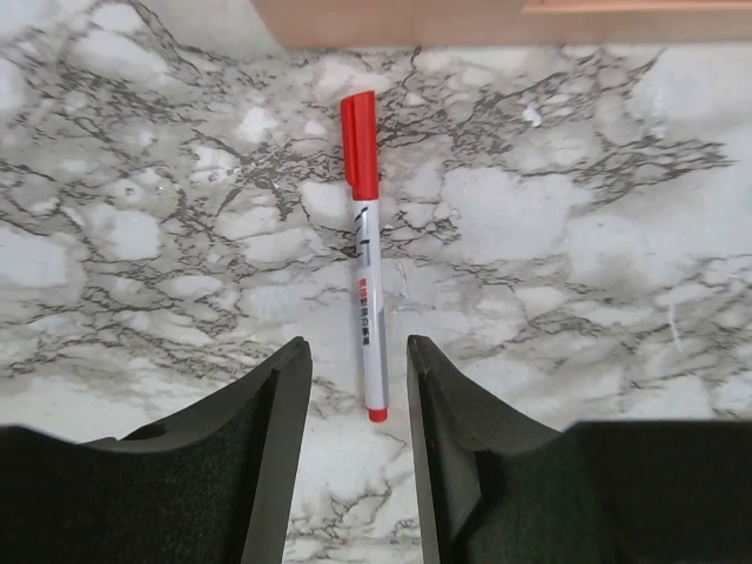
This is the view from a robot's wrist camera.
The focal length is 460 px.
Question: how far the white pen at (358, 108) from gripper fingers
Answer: Something like 89 millimetres.

